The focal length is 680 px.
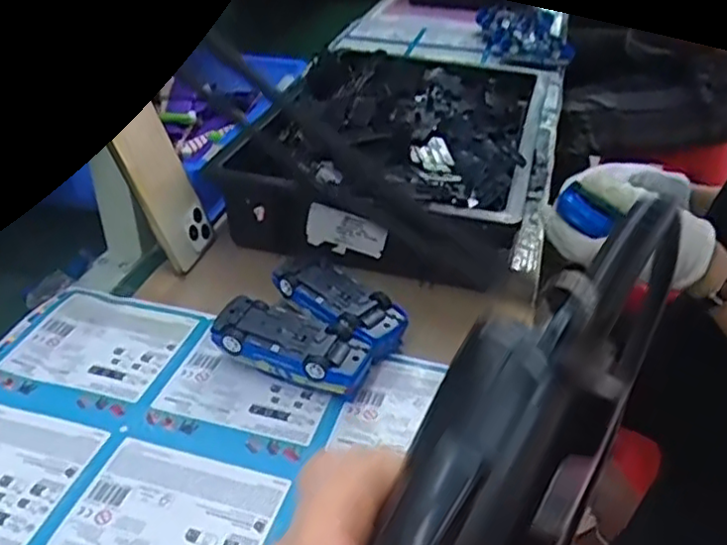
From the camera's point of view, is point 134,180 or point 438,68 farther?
point 438,68

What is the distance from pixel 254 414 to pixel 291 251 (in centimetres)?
23.3

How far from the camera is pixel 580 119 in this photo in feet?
5.981

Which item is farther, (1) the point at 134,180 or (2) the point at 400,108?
(2) the point at 400,108

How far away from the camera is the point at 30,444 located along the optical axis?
0.510 metres

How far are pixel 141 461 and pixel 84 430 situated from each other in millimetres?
59

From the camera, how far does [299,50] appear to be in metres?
1.209

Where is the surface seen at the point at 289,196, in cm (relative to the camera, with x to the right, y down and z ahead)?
(-7.3, -7.5, 67.3)

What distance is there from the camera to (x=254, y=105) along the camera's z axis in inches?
36.68

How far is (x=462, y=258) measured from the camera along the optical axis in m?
0.661

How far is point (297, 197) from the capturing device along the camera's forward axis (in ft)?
2.209

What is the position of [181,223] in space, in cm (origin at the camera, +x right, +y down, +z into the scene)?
(-18.7, -5.1, 70.5)

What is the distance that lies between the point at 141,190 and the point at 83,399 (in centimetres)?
21.4

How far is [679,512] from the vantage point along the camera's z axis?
0.816 m

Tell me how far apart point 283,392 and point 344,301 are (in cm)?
9.6

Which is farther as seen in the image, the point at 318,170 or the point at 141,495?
the point at 318,170

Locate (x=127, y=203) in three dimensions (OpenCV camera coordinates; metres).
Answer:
(-0.238, -0.069, 0.688)

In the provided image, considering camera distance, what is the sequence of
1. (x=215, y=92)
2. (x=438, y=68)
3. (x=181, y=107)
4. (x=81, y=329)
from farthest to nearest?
(x=438, y=68) > (x=215, y=92) > (x=181, y=107) > (x=81, y=329)

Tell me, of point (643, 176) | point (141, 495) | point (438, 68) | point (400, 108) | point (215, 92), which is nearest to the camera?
point (141, 495)

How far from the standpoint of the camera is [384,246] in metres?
0.684

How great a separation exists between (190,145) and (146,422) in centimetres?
44.2

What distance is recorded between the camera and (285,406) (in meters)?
0.548

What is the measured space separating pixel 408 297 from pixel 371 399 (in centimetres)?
18.8
